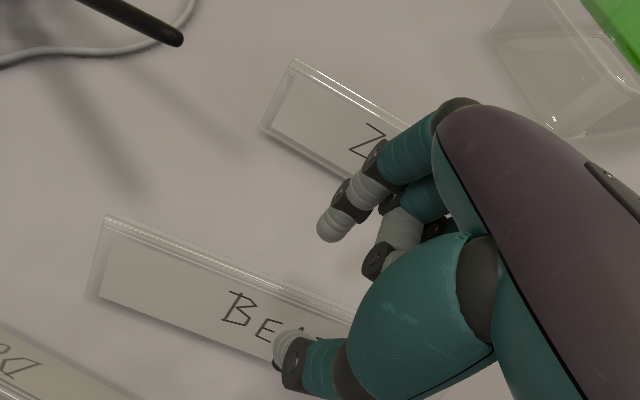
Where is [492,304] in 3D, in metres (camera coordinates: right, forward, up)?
(0.033, 0.091, -0.020)

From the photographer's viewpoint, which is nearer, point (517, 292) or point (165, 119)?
point (517, 292)

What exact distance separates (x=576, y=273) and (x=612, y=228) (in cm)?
1.2

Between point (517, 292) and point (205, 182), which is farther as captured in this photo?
point (205, 182)

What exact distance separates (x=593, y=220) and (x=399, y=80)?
1.001 ft

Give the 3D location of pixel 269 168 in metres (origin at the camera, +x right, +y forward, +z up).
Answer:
(-0.031, 0.294, 0.019)

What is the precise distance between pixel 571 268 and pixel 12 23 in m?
0.33

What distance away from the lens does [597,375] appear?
68mm

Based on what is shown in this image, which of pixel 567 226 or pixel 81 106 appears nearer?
pixel 567 226

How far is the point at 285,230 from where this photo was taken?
0.906ft

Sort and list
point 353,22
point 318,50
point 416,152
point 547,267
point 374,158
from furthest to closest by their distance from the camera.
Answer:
point 353,22
point 318,50
point 374,158
point 416,152
point 547,267

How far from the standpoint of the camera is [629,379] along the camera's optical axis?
2.59 inches

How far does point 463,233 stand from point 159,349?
6.74 inches

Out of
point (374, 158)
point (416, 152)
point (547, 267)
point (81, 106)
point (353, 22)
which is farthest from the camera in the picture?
point (353, 22)

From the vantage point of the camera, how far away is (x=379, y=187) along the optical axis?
0.18 meters

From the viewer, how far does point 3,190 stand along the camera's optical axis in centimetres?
23.6

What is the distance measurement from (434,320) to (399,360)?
15 millimetres

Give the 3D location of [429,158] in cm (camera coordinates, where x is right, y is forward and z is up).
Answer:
(3.4, 14.9, 1.3)

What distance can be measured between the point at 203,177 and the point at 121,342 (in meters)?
0.10

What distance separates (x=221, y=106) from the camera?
1.000 feet

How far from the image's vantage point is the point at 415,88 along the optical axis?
37.5cm

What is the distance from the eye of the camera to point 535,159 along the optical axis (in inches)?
4.02

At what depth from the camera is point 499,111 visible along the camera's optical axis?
0.407 ft
